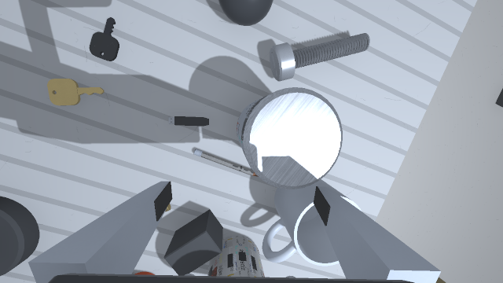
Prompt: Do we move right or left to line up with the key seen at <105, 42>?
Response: Looks like left.

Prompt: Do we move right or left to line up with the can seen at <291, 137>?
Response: Looks like right.

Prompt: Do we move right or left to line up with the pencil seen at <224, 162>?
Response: Looks like left.

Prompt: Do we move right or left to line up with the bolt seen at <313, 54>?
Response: Looks like right.

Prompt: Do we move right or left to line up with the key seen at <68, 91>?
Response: Looks like left.

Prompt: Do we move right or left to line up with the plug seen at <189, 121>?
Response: Looks like left.

